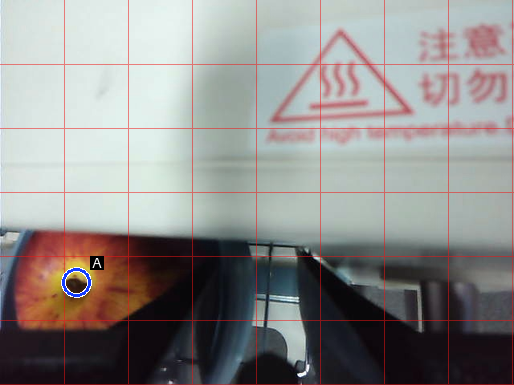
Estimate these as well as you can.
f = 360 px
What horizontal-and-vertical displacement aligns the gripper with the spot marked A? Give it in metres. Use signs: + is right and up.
(-0.068, -0.006)
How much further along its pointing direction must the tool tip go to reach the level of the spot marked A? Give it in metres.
0.006
